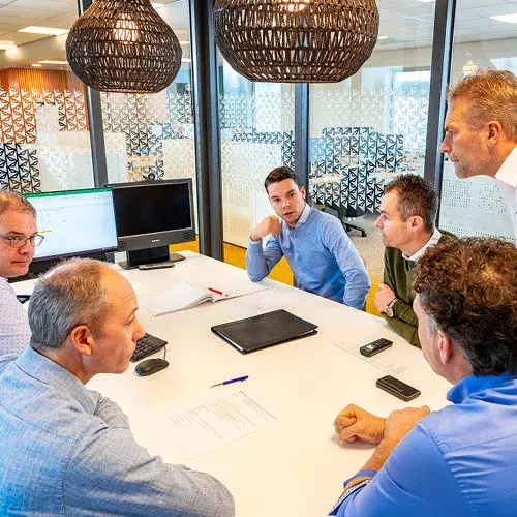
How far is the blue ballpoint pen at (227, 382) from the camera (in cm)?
163.7
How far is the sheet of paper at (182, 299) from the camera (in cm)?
237.5
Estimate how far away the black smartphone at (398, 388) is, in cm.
154.4
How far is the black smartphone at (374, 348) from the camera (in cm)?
182.8
